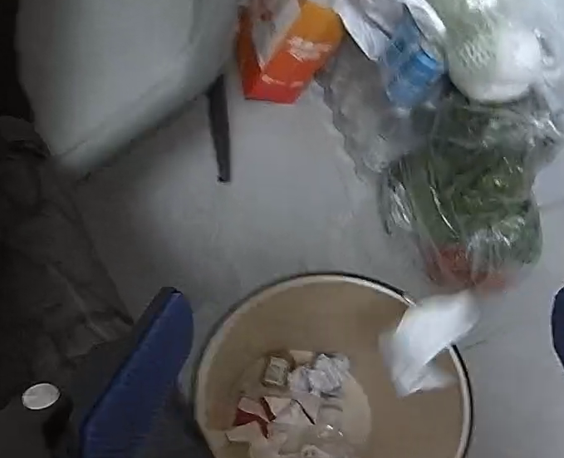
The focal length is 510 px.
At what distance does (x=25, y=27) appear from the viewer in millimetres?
502

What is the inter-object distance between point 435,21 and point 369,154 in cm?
32.2

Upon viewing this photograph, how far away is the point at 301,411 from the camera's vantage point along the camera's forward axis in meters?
0.616

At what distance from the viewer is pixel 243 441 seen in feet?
1.953

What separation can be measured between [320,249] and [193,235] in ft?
0.754

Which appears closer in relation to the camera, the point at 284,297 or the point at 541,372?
the point at 284,297

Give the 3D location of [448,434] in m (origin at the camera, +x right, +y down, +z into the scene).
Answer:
(0.146, 0.197, 0.434)

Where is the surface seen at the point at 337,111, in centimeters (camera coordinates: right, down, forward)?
(11.3, -24.1, 103.3)

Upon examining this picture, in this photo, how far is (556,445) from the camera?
0.842 m

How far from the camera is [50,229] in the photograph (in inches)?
13.33

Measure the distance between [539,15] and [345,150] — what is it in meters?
0.485

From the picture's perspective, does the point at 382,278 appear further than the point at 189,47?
Yes

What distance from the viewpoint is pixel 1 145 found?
0.361m

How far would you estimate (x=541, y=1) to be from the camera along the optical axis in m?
0.697

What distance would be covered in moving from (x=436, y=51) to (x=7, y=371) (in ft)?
2.278

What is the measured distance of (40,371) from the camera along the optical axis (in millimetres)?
280

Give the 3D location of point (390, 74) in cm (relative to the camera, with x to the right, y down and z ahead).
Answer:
(17.5, -25.2, 79.5)

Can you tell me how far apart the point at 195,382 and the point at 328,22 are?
0.676 meters

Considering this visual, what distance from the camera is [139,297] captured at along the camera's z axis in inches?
33.04

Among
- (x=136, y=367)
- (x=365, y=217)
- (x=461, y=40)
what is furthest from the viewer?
(x=365, y=217)

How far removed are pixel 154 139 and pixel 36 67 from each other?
47.7cm

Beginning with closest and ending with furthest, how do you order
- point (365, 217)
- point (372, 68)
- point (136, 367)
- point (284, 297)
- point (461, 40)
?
point (136, 367)
point (284, 297)
point (461, 40)
point (372, 68)
point (365, 217)

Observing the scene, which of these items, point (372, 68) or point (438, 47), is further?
point (372, 68)
